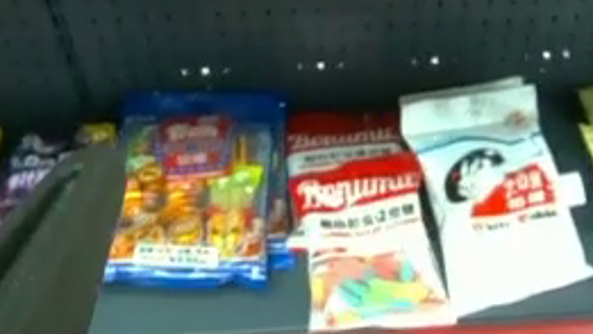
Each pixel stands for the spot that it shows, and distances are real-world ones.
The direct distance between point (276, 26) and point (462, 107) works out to 199 mm.
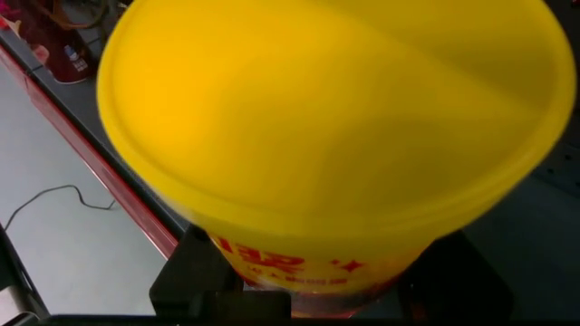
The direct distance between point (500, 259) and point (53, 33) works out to 560 mm.
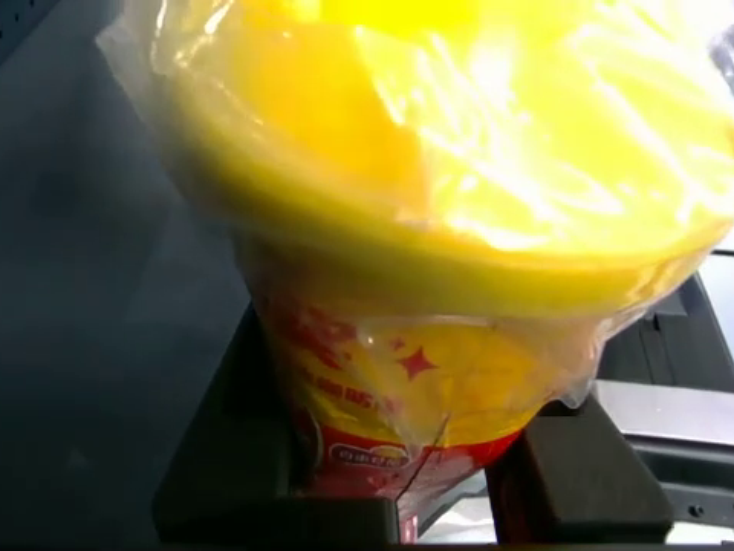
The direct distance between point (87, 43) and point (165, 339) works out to 271 mm.
